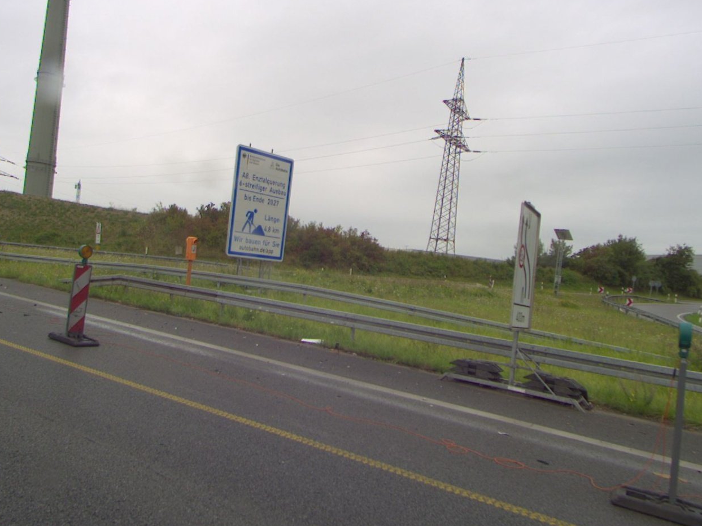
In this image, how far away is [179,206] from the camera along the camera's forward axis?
6375cm

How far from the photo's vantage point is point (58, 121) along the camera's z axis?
75123mm

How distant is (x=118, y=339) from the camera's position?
900 centimetres

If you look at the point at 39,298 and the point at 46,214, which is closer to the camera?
the point at 39,298

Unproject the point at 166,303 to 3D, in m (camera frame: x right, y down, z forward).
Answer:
(-5.09, 1.07, 14.98)

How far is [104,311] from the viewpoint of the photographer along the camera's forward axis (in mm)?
12865

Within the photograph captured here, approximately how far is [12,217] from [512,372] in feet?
202

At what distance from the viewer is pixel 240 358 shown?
8.95 m

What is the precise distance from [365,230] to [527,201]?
201 ft

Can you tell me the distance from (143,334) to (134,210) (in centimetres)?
5813

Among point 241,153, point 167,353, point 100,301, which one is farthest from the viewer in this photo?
point 241,153

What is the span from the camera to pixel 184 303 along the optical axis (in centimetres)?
1509

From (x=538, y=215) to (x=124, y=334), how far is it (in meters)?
7.63

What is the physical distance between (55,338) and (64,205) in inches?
2367

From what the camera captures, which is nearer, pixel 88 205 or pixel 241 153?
pixel 241 153

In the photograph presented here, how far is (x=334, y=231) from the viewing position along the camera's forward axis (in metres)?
67.8

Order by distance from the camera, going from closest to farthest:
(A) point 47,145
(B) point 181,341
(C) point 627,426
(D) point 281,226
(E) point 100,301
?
(C) point 627,426 → (B) point 181,341 → (E) point 100,301 → (D) point 281,226 → (A) point 47,145

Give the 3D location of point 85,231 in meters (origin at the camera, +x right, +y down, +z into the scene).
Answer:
(-28.39, -3.28, 57.38)

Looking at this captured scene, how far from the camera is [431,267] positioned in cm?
7121

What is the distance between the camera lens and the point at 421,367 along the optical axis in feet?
35.9

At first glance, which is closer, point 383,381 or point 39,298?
point 383,381

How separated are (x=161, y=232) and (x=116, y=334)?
52.9 m

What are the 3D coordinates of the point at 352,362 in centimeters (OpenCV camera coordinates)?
(1, 177, 1029)
